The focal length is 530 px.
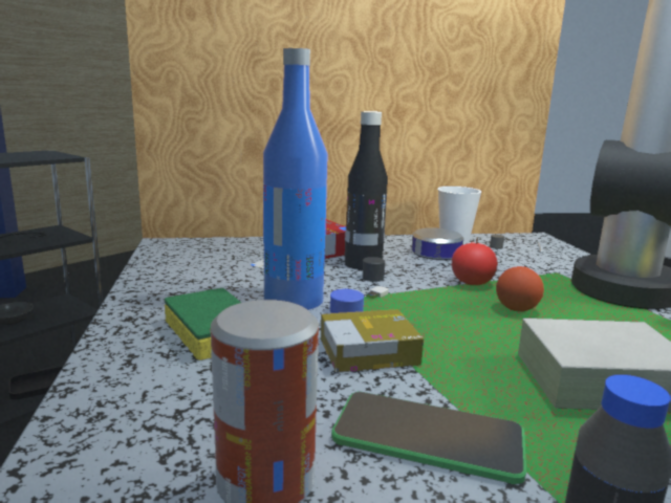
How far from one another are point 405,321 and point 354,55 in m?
0.595

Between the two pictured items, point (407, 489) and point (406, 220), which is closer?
point (407, 489)

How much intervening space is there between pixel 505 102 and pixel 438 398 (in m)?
0.750

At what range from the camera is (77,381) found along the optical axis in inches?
18.67

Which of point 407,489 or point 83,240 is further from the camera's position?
point 83,240

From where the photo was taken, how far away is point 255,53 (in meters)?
0.931

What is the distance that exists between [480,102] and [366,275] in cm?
48.7

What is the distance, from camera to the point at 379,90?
987mm

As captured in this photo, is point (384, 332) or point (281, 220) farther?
point (281, 220)

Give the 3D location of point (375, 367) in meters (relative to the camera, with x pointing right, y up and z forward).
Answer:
(0.039, -0.112, 0.512)

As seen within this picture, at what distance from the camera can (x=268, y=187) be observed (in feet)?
2.003

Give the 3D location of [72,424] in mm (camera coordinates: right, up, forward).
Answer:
(-206, -136, 414)

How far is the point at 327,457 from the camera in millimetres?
388

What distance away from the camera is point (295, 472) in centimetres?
32.8

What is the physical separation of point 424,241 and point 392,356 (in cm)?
37.7

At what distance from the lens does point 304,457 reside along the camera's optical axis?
1.089 ft

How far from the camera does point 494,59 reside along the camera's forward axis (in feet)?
3.309
